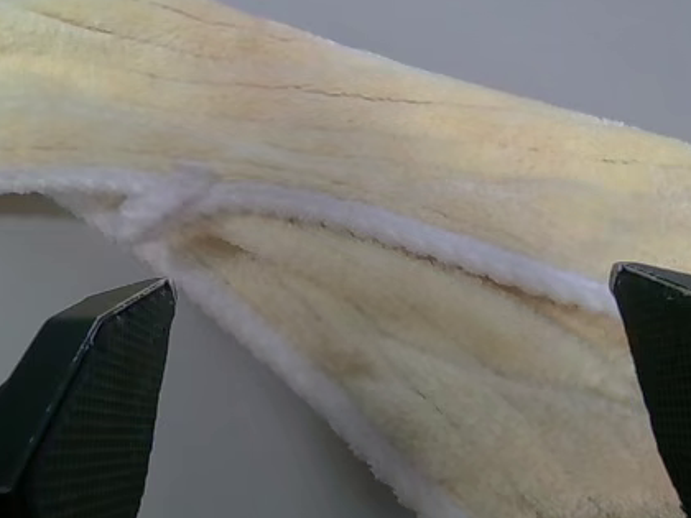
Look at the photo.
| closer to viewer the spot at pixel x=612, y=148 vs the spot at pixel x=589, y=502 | spot at pixel x=589, y=502 |
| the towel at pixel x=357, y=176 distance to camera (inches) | 7.2 |
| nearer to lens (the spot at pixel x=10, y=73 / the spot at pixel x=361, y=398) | spot at pixel x=361, y=398 |
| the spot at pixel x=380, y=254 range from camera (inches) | 6.6 |
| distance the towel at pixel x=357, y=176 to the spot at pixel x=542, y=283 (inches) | 2.3 |
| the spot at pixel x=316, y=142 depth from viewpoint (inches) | 7.6 |
